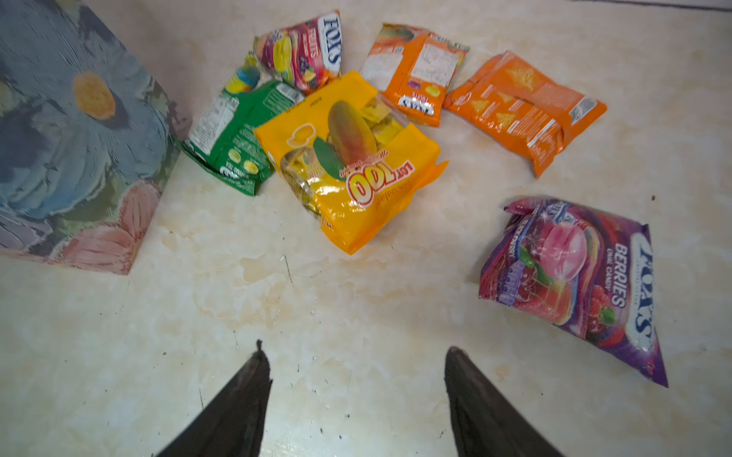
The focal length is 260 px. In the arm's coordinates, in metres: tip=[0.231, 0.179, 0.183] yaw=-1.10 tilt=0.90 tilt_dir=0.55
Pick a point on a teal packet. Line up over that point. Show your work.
Teal packet: pixel (222, 145)
Going straight down, the gripper lands at: (371, 350)
Error right in the image ≈ -0.169 m
Error up in the image ≈ 0.211 m
Image right, in the arm's axes = (cos(yaw), sin(yaw)) = (cos(-1.10), sin(-1.10)) = (0.454, -0.891)
Image up, in the arm's axes = (-sin(yaw), cos(yaw)) = (0.891, 0.454)
Move = error right * image right + error up * image up = -0.169 * (0.454, -0.891) + 0.211 * (0.891, 0.454) = (0.111, 0.246) m
New position = tip + move = (0.231, 0.179) + (0.111, 0.246) = (0.342, 0.425) m
Length of the move = sqrt(0.111^2 + 0.246^2) = 0.270 m
Lined up to begin with (within 0.02 m)? 0.270 >= 0.02, so no
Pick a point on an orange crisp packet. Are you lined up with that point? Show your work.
Orange crisp packet: pixel (413, 62)
Going straight down, the gripper lands at: (371, 350)
Error right in the image ≈ 0.067 m
Error up in the image ≈ 0.312 m
Image right, in the arm's axes = (cos(yaw), sin(yaw)) = (cos(-1.10), sin(-1.10)) = (0.454, -0.891)
Image up, in the arm's axes = (-sin(yaw), cos(yaw)) = (0.891, 0.454)
Move = error right * image right + error up * image up = 0.067 * (0.454, -0.891) + 0.312 * (0.891, 0.454) = (0.308, 0.082) m
New position = tip + move = (0.231, 0.179) + (0.308, 0.082) = (0.539, 0.261) m
Length of the move = sqrt(0.308^2 + 0.082^2) = 0.319 m
Lined up (within 0.02 m)? 0.319 >= 0.02, so no
